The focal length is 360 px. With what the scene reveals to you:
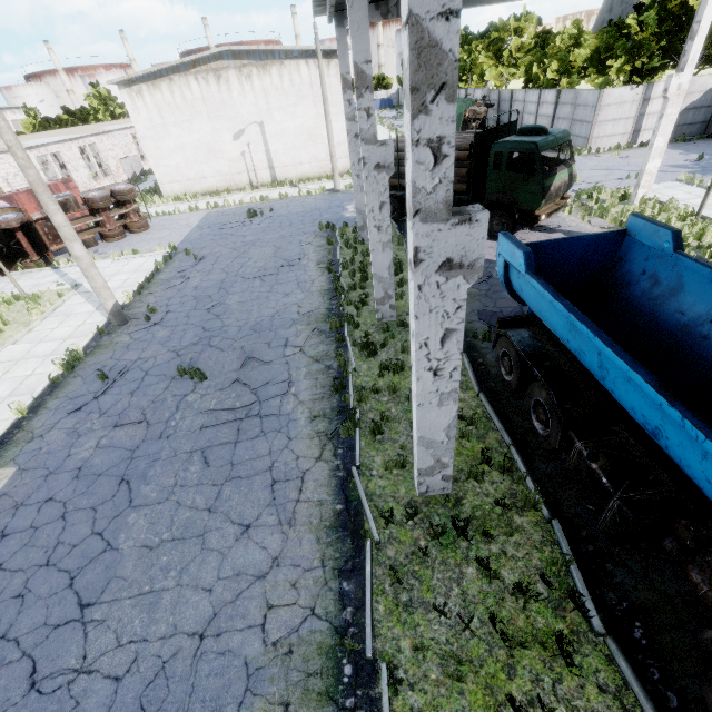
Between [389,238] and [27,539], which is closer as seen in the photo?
[27,539]

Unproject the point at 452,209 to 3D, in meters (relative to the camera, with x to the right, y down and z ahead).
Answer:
(0.99, -1.50, 3.66)

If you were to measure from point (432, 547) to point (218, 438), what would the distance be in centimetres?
510

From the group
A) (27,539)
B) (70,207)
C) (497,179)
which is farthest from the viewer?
(70,207)

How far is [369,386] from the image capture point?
29.2 ft

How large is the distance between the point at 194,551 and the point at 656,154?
2192cm

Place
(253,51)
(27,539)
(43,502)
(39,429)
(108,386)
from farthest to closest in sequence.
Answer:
(253,51) > (108,386) > (39,429) > (43,502) > (27,539)

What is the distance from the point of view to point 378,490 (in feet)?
21.7

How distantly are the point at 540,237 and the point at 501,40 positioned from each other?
40.7 metres

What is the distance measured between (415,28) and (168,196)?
110 ft

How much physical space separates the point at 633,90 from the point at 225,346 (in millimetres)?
31738

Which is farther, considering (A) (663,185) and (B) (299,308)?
(A) (663,185)

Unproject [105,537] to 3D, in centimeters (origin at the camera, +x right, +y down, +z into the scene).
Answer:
(-458, 332, 650)

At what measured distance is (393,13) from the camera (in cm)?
1210

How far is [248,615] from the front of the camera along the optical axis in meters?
5.26

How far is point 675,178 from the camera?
19062mm

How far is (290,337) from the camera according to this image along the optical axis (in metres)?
11.1

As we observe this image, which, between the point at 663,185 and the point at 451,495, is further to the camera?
the point at 663,185

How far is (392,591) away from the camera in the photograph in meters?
5.29

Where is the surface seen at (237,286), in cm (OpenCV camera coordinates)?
(-486, -285, 1460)

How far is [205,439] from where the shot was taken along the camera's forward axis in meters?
8.12

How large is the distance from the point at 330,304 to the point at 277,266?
4.64 metres

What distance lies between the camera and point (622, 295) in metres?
7.27
